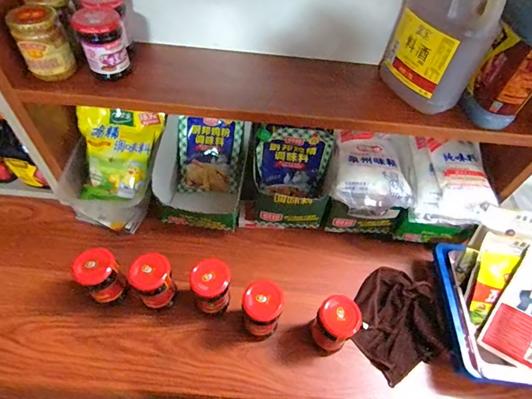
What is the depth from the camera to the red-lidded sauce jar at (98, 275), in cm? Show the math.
Edges: (86, 249), (110, 303)
True size parallel to the image plane ≈ 10.1 cm
Size in the image = √((110 - 86)² + (303 - 249)²) = 59 px
Focal length ≈ 340 px
Depth = focal length × true size / size in the image = 340 × 10.1 / 59 = 58.2 cm
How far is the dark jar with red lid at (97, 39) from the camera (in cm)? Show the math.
Edges: (88, 7), (119, 78)
True size parallel to the image plane ≈ 12.0 cm
Size in the image = √((119 - 88)² + (78 - 7)²) = 77 px
Depth = focal length × true size / size in the image = 340 × 12.0 / 77 = 53.0 cm
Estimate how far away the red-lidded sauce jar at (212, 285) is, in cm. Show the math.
Edges: (210, 257), (210, 314)
True size parallel to the image plane ≈ 9.7 cm
Size in the image = 314 - 257 = 57 px
Depth = focal length × true size / size in the image = 340 × 9.7 / 57 = 57.9 cm
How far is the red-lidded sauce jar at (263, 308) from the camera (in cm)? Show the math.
Edges: (263, 279), (263, 338)
True size parallel to the image plane ≈ 10.0 cm
Size in the image = 338 - 279 = 59 px
Depth = focal length × true size / size in the image = 340 × 10.0 / 59 = 57.6 cm
